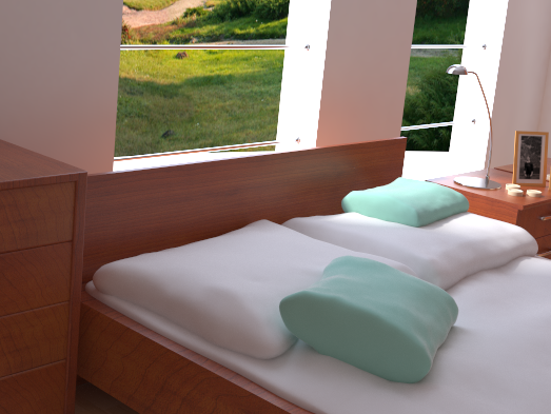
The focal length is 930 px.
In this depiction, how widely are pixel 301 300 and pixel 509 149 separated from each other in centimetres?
264

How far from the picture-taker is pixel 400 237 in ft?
8.59

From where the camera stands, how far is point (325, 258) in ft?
7.96

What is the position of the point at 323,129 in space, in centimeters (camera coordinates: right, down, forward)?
(17, -28, 332)

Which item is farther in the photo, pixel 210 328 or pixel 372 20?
pixel 372 20

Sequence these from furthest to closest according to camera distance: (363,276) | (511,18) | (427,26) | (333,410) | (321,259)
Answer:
(427,26), (511,18), (321,259), (363,276), (333,410)

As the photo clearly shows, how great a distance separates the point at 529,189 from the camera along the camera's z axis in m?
3.27

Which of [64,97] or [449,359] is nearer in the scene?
[449,359]

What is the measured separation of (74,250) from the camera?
6.92 feet

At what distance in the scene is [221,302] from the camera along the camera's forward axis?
6.69 feet

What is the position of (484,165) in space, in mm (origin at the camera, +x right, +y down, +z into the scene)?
(936, -186, 4217)

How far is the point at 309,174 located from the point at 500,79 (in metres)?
1.59

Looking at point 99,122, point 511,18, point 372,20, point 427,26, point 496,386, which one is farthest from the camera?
point 427,26

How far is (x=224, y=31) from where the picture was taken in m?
5.43

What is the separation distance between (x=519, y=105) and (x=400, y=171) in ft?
4.25

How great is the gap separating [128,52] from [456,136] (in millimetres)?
1913

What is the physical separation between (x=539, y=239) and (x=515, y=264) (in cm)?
49

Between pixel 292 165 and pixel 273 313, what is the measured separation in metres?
0.89

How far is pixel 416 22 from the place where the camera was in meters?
6.03

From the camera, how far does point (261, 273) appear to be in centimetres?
224

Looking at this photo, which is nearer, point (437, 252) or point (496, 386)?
point (496, 386)

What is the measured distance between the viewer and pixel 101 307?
2.22 meters

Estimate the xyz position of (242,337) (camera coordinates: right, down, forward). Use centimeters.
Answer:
(-7, 27, 197)
